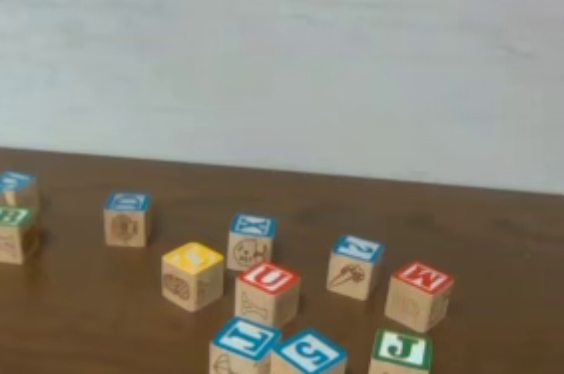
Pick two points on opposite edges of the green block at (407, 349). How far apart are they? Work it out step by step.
Actual span: about 2.9 cm
Endpoints: (376, 344), (431, 354)
Span in pixels = sqrt((431 - 376)^2 + (354 - 344)^2) = 56 px
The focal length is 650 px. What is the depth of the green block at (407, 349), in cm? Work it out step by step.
Depth = focal length * actual span / span in pixels = 650 * 2.9 / 56 = 33.7 cm
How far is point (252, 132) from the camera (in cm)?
61.4
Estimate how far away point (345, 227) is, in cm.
53.3
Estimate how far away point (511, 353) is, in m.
0.399
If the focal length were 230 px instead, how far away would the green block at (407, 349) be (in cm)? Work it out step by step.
Depth = focal length * actual span / span in pixels = 230 * 2.9 / 56 = 11.9 cm
